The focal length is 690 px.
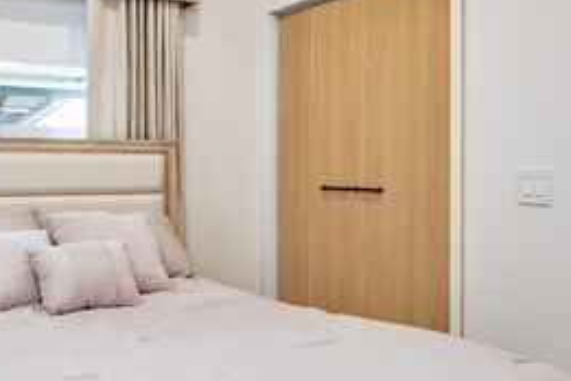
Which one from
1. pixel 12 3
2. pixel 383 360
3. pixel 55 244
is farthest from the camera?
pixel 12 3

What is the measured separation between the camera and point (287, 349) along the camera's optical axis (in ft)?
6.18

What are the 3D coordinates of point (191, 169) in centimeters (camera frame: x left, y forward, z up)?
(54, 384, 12)

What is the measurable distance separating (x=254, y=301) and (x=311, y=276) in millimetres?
1207

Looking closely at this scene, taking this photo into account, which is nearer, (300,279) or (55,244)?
(55,244)

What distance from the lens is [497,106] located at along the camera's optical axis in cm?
288

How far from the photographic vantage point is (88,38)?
340 cm

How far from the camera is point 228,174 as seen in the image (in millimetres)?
4000

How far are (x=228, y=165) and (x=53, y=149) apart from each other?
113cm

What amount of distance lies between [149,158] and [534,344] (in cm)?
189

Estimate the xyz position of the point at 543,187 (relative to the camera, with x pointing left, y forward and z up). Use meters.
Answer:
(-0.91, 2.74, 0.02)

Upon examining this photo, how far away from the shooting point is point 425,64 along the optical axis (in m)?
3.19

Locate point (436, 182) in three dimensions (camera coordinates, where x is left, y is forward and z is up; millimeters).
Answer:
(-622, 3145, 37)

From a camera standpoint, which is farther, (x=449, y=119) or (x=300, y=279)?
(x=300, y=279)

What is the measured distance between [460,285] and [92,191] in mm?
1701

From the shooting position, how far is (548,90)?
8.94ft

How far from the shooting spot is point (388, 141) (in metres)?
3.37

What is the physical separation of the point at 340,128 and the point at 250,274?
106 cm

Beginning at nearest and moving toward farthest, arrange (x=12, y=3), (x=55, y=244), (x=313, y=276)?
(x=55, y=244), (x=12, y=3), (x=313, y=276)

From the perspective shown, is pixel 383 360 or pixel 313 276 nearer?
pixel 383 360

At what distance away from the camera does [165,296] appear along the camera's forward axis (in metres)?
2.69

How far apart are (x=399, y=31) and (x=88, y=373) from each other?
2.29 meters

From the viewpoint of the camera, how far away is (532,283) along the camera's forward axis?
2790mm
